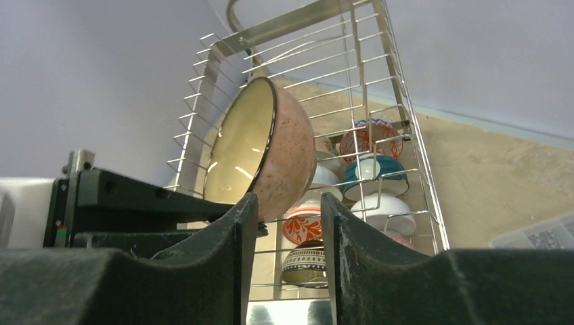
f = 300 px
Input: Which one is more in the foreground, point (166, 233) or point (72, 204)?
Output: Point (72, 204)
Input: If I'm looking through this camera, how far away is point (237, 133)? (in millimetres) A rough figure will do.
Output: 291 millimetres
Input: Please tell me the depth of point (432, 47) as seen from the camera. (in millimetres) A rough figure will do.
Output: 541 millimetres
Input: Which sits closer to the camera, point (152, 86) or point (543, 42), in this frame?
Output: Point (543, 42)
